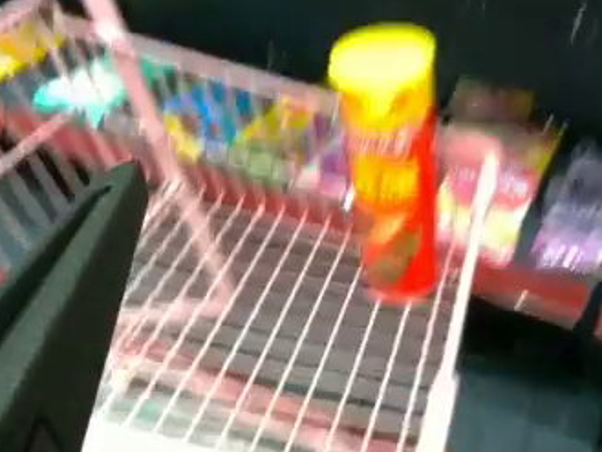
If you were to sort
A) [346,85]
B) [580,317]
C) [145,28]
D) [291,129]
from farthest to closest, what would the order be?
[145,28] > [291,129] > [580,317] > [346,85]

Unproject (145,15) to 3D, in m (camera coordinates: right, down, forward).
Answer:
(-0.269, -0.365, 1.039)

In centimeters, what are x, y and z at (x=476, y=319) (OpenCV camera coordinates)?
(31.8, 16.9, 105.8)

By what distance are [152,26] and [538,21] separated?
643mm

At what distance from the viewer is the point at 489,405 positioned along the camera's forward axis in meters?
0.96

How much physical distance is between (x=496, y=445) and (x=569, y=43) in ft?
2.00

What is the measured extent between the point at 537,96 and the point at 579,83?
59mm

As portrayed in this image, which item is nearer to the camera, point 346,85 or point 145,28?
point 346,85

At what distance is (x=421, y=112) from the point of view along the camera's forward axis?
381mm

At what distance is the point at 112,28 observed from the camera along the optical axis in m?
0.57

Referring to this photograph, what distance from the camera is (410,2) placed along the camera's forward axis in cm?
82.0

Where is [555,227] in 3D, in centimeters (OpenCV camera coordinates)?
(29.5, 0.3, 67.0)

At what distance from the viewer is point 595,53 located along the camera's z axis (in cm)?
75.3

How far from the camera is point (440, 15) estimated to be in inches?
32.02

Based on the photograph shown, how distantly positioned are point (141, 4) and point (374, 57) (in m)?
0.77

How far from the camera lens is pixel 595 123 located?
812 millimetres

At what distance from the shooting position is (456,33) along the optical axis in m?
0.82

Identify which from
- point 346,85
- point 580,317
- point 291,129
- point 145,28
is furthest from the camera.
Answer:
point 145,28

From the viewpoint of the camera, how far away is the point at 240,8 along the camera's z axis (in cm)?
94.5

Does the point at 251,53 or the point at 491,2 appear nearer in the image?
the point at 491,2

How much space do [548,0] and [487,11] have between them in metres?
0.08
